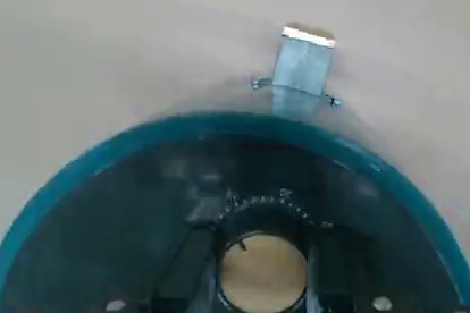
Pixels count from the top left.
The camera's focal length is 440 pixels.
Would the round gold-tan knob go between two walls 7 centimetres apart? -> yes
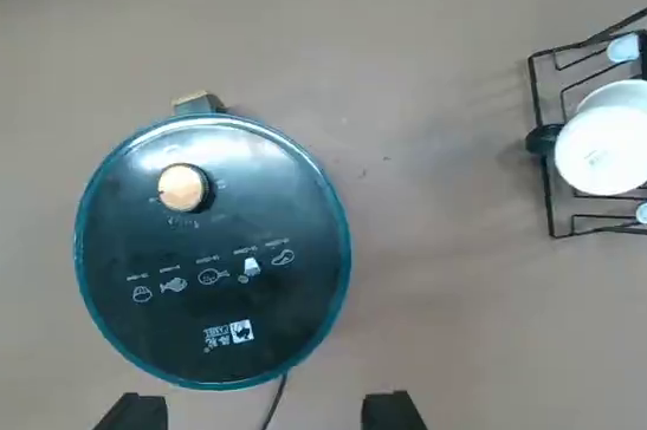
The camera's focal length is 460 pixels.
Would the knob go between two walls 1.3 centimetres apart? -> no
